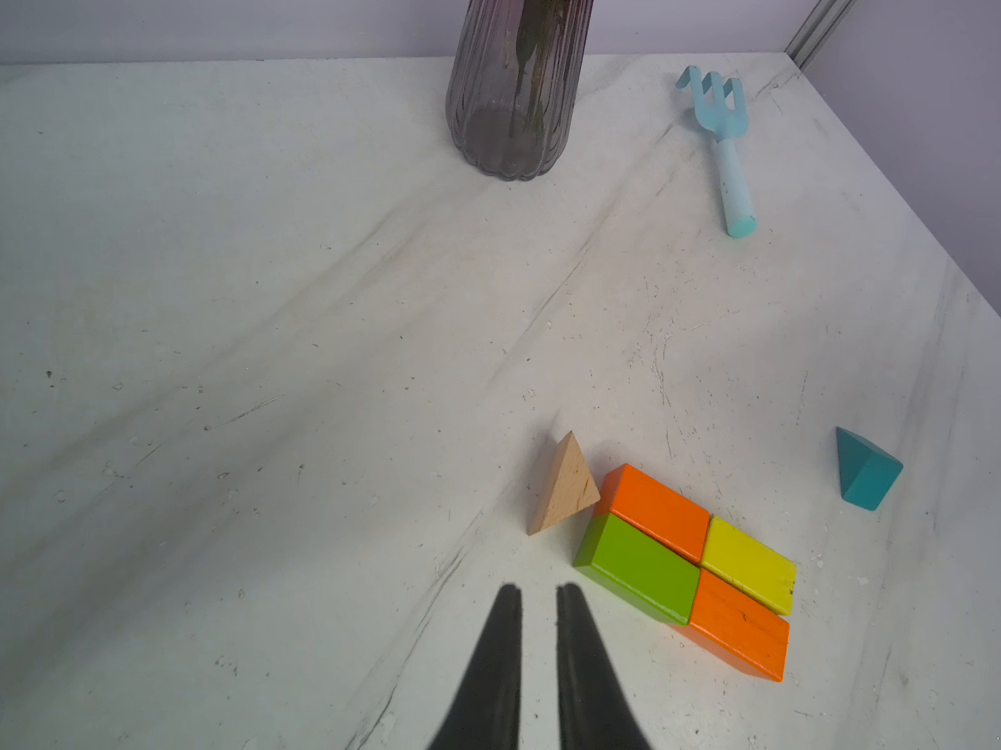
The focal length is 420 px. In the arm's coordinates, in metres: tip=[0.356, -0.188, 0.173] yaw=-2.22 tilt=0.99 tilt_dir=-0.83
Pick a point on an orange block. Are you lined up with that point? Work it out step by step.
Orange block: at (636, 498)
Where the gripper would land, going straight down: (467, 611)
Error right in the picture ≈ 0.089 m
Error up in the picture ≈ 0.054 m
Picture right, in the arm's axes = (cos(yaw), sin(yaw)) = (cos(-2.22), sin(-2.22)) = (-0.605, -0.797)
Picture up, in the arm's axes = (-sin(yaw), cos(yaw)) = (0.797, -0.605)
Move = error right × picture right + error up × picture up = 0.089 × (-0.605, -0.797) + 0.054 × (0.797, -0.605) = (-0.011, -0.104) m
Target = tip + move = (0.356, -0.188) + (-0.011, -0.104) = (0.345, -0.292) m
Length of the move = √((-0.011)² + (-0.104)²) = 0.105 m
Lined up (within 0.02 m)? 0.105 ≥ 0.02, so no
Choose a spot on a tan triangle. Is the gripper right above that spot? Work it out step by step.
Tan triangle: at (569, 490)
Where the gripper would land, going straight down: (467, 611)
Error right in the picture ≈ 0.048 m
Error up in the picture ≈ 0.055 m
Picture right, in the arm's axes = (cos(yaw), sin(yaw)) = (cos(-2.22), sin(-2.22)) = (-0.605, -0.797)
Picture up, in the arm's axes = (-sin(yaw), cos(yaw)) = (0.797, -0.605)
Move = error right × picture right + error up × picture up = 0.048 × (-0.605, -0.797) + 0.055 × (0.797, -0.605) = (0.015, -0.072) m
Target = tip + move = (0.356, -0.188) + (0.015, -0.072) = (0.371, -0.260) m
Length of the move = √(0.015² + (-0.072)²) = 0.074 m
Lined up (within 0.02 m)? 0.074 ≥ 0.02, so no
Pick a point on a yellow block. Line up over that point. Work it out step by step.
Yellow block: at (736, 558)
Where the gripper would land, going straight down: (467, 611)
Error right in the picture ≈ 0.151 m
Error up in the picture ≈ 0.026 m
Picture right, in the arm's axes = (cos(yaw), sin(yaw)) = (cos(-2.22), sin(-2.22)) = (-0.605, -0.797)
Picture up, in the arm's axes = (-sin(yaw), cos(yaw)) = (0.797, -0.605)
Move = error right × picture right + error up × picture up = 0.151 × (-0.605, -0.797) + 0.026 × (0.797, -0.605) = (-0.071, -0.136) m
Target = tip + move = (0.356, -0.188) + (-0.071, -0.136) = (0.285, -0.324) m
Length of the move = √((-0.071)² + (-0.136)²) = 0.153 m
Already lined up (within 0.02 m)? 0.153 ≥ 0.02, so no
